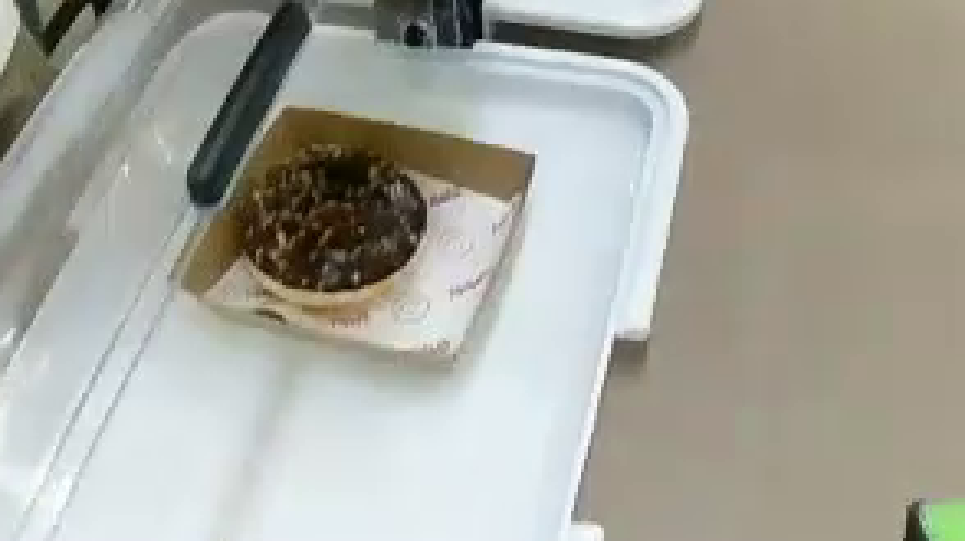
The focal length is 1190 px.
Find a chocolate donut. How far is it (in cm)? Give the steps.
Position in the image: (329, 227)
Opposite edges: (241, 224), (425, 224)
Apparent size = 425 - 241 = 184 px
Actual size ≈ 8.9 cm
Distance from the camera = focal length * actual size / apparent size = 1190 * 8.9 / 184 = 57.6 cm
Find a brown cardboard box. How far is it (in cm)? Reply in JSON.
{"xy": [477, 181], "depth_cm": 61.1}
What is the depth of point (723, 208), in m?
0.616
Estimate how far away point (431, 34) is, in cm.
64.8
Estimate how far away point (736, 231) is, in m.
0.605
